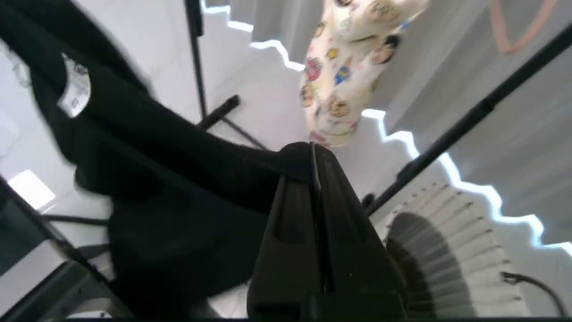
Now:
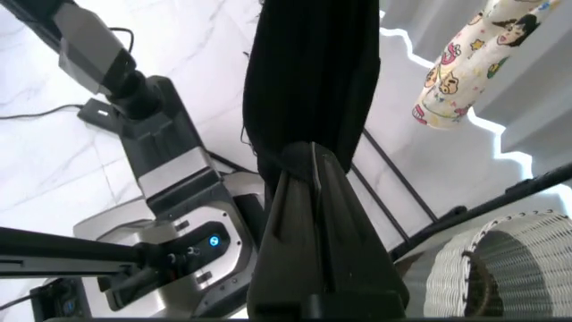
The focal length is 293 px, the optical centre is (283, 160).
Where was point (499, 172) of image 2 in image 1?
[390, 153]
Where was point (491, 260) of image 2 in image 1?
[405, 239]
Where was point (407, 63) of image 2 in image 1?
[285, 71]
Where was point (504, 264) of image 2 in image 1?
[416, 239]
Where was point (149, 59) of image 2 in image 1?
out of view
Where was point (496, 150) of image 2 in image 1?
[382, 134]
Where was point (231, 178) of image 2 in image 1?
hidden
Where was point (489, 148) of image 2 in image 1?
[377, 134]
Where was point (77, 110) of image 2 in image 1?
out of view
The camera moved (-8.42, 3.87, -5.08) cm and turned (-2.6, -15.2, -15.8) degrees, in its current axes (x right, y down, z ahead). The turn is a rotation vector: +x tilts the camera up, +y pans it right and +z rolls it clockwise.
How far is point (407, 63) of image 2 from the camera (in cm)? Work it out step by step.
Same point in image 1: (285, 71)
Lens distortion: small
Corrected for the turn = (285, 71) rotated by (2.6, 15.2, 15.8) degrees = (393, 67)
Disparity in x = 393 - 407 = -14 px
Pixels from centre = 393 - 283 = 110 px
Depth = (focal length * move right - pixels from centre * move ahead) / disparity = (293 * (-8.42) - 110 * (-5.08)) / (-14) = (-2467.06 - (-558.8)) / (-14) = -1908.26 / (-14) = 136.3 cm
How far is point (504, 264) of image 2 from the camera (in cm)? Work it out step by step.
Same point in image 1: (416, 239)
Lens distortion: small
Corrected for the turn = (416, 239) rotated by (2.6, 15.2, 15.8) degrees = (490, 286)
Disparity in y = 286 - 264 = 22 px
Pixels from centre = 286 - 160 = 126 px
Depth = (focal length * move down - pixels from centre * move ahead) / disparity = (293 * 3.87 - 126 * (-5.08)) / 22 = (1133.91 - (-640.08)) / 22 = 1773.99 / 22 = 80.6 cm
